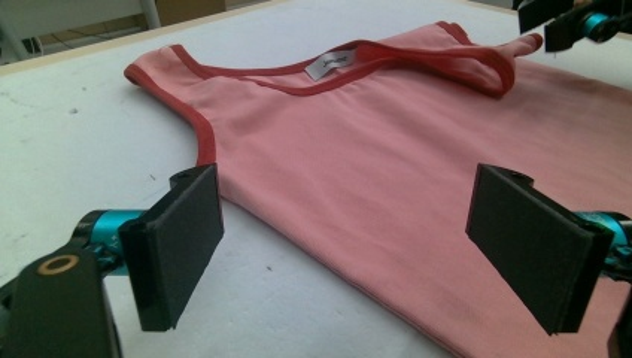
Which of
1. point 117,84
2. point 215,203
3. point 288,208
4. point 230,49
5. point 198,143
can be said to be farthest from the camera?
point 230,49

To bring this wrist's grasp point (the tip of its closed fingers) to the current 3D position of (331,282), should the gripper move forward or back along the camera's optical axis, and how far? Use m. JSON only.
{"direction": "forward", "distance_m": 0.023}

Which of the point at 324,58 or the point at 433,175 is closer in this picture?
the point at 433,175

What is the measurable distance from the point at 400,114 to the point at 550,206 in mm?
177

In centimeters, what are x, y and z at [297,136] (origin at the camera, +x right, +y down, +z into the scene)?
(-1.2, -2.8, 21.4)

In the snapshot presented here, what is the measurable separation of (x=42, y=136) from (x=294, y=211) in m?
0.17

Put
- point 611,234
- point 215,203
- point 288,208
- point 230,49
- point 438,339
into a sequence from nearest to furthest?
point 611,234, point 215,203, point 438,339, point 288,208, point 230,49

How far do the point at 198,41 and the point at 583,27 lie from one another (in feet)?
1.07

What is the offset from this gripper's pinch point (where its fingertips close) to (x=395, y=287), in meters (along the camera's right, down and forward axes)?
(0.024, 0.038, 0.023)

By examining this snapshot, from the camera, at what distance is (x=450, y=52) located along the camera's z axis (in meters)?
0.27

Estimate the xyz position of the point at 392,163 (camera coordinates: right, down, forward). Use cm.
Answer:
(4.7, -1.0, 19.8)

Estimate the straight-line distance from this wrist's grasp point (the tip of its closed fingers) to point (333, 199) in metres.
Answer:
0.06

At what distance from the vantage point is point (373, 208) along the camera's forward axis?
0.17 m

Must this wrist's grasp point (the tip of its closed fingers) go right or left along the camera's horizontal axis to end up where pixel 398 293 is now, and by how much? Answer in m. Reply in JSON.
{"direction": "right", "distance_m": 0.025}

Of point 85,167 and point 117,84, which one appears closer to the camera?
point 85,167

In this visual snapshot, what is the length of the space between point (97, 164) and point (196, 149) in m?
0.05

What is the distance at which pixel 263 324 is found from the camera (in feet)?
0.40

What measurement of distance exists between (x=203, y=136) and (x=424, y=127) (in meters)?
0.15

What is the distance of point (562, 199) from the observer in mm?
182

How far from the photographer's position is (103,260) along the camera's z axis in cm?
7.1

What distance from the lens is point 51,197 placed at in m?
0.16

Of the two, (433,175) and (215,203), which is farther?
(433,175)

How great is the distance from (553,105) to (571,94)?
31 millimetres

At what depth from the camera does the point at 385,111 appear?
24.4 cm

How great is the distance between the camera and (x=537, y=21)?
0.26 meters

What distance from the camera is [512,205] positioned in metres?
0.09

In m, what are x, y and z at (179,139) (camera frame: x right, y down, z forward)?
(-0.087, -0.025, 0.206)
